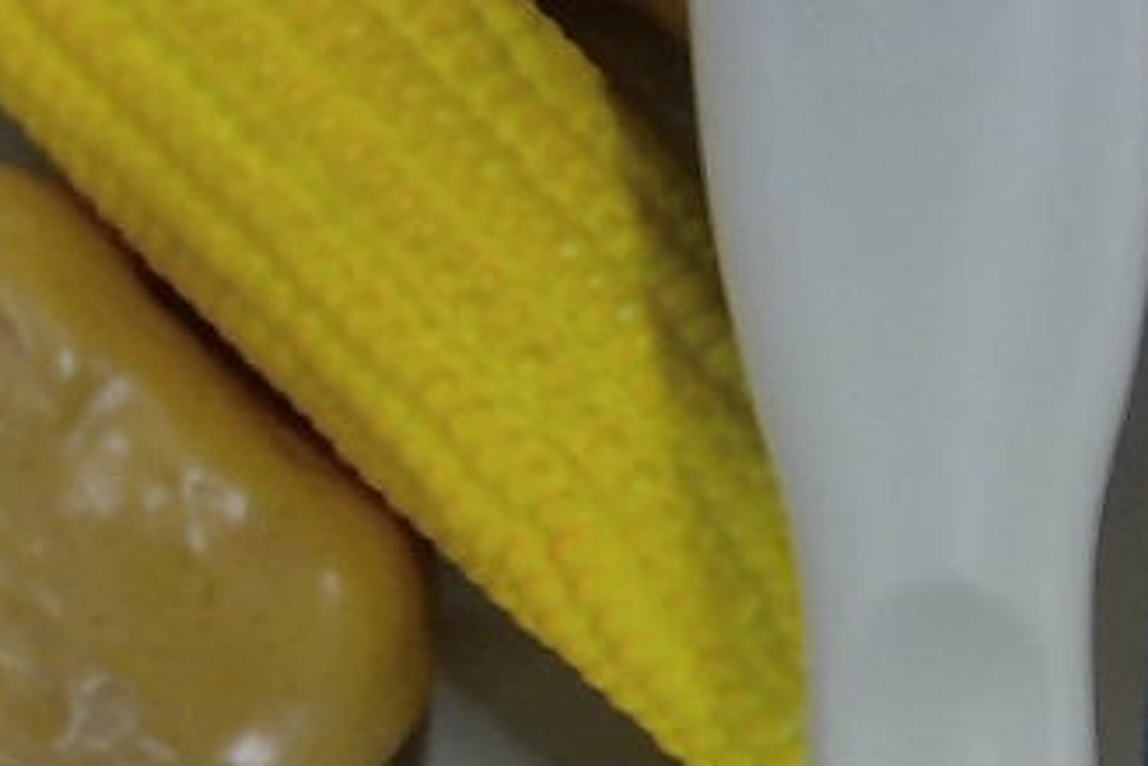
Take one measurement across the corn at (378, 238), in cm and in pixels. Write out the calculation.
True span ≈ 4.7 cm
Edge pixels: (250, 361), (576, 49)
Span in pixels = √((576 - 250)² + (361 - 49)²) = 451 px
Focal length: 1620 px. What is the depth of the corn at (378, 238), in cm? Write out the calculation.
Depth = focal length · true span / span in pixels = 1620 · 4.7 / 451 = 16.9 cm
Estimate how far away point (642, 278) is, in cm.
16.0
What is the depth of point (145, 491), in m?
0.163
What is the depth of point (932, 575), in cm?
13.3
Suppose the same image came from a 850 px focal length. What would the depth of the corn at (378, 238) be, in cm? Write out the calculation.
Depth = focal length · true span / span in pixels = 850 · 4.7 / 451 = 8.9 cm
